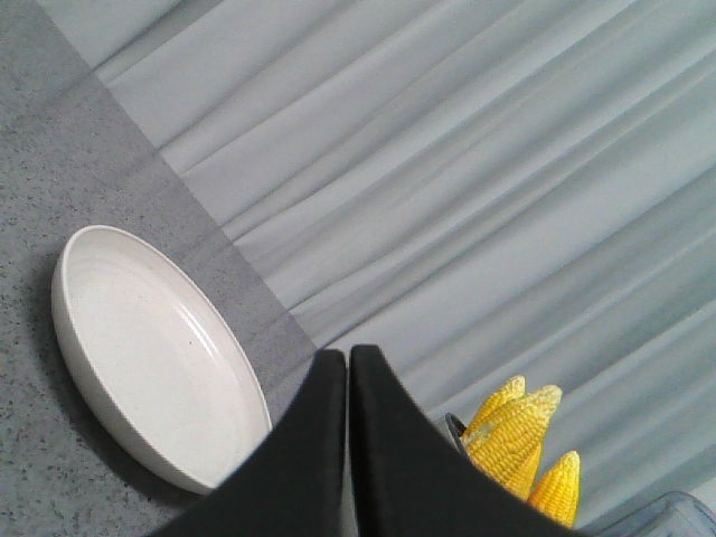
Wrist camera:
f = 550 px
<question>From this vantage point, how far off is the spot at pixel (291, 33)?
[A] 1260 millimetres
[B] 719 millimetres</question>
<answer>B</answer>
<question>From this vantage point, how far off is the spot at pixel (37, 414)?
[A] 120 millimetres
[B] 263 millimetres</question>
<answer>B</answer>
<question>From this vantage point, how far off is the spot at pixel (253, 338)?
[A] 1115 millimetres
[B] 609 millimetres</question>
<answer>B</answer>
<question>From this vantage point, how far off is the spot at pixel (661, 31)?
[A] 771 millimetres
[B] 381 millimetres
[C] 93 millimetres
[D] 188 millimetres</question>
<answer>A</answer>
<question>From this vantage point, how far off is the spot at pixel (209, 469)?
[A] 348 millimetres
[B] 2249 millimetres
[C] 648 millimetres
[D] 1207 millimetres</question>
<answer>A</answer>
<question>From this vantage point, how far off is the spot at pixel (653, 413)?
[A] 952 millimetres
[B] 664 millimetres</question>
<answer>A</answer>
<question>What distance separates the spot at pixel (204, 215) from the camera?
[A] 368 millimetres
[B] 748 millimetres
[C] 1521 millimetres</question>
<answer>B</answer>
